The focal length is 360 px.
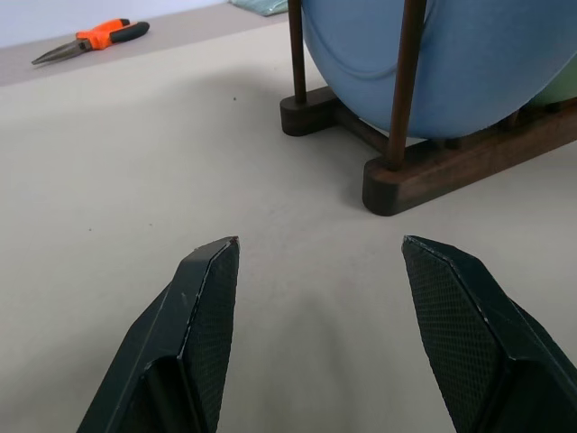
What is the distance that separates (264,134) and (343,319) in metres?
0.151

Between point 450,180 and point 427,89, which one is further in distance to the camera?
point 450,180

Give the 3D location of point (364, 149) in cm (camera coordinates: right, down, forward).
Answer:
(4.6, -4.2, 21.7)

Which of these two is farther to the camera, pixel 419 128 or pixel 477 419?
pixel 419 128

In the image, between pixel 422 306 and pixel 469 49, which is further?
pixel 469 49

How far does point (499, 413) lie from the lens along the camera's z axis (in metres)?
0.063

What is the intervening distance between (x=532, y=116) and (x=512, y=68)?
0.308 feet

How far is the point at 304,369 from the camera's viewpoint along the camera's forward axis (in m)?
0.118

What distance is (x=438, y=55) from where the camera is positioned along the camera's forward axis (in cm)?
12.8

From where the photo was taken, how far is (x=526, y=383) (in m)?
0.059

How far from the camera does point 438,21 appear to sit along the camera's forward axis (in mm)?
122

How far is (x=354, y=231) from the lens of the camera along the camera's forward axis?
166 mm

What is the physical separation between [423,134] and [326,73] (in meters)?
0.063

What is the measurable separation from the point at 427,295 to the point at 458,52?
0.089 m

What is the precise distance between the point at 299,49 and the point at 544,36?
0.133 m

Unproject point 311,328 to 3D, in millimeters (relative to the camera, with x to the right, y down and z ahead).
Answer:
(8, 40, 129)

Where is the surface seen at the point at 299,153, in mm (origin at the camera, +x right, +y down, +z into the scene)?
(7, -40, 220)

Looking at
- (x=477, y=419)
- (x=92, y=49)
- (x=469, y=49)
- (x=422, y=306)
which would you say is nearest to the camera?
(x=477, y=419)

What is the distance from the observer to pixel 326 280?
145 millimetres

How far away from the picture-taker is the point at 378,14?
0.467 ft

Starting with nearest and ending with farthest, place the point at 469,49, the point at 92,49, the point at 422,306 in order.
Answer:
1. the point at 422,306
2. the point at 469,49
3. the point at 92,49

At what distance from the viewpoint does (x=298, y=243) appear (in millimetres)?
163

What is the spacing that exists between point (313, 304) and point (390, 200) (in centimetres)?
6.2
